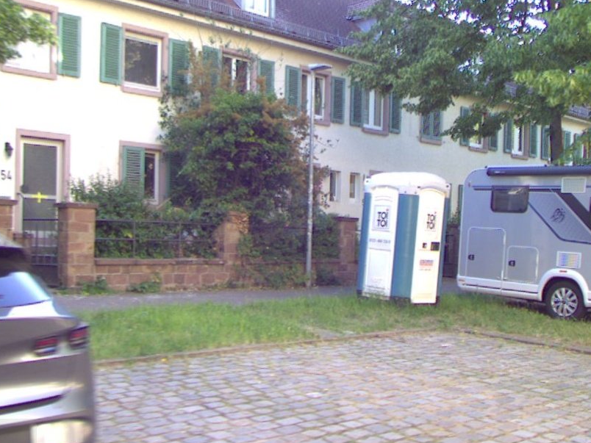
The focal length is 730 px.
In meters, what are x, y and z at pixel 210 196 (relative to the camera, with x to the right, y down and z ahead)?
(-1.79, -0.51, 15.31)

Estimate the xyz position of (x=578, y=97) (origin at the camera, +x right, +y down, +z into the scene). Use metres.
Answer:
(3.43, -1.45, 9.10)

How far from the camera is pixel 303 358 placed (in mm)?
7820

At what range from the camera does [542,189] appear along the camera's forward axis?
13.1m

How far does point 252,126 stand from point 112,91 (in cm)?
441

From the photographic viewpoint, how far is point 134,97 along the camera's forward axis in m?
17.7

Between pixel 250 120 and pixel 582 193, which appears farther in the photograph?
pixel 250 120

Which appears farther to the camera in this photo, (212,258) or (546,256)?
(212,258)

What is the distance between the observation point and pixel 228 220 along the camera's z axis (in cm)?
1474

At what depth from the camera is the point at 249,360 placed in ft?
25.1

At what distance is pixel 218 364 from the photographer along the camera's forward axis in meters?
7.38

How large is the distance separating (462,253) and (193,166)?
5.70 meters

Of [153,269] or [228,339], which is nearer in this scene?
[228,339]

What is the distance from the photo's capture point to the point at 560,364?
328 inches

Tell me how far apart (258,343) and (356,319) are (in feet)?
8.27

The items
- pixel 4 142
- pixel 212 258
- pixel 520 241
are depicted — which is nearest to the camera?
pixel 520 241

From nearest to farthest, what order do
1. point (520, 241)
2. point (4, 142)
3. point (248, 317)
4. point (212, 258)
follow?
point (248, 317), point (520, 241), point (212, 258), point (4, 142)

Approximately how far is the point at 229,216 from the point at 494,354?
7.24m

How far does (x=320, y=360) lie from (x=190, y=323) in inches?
76.3

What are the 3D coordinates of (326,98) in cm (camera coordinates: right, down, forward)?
(79, -299, 1875)

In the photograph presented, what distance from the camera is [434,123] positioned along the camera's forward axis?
25.8m

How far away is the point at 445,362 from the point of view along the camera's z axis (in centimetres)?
798

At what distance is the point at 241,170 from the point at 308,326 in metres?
6.55
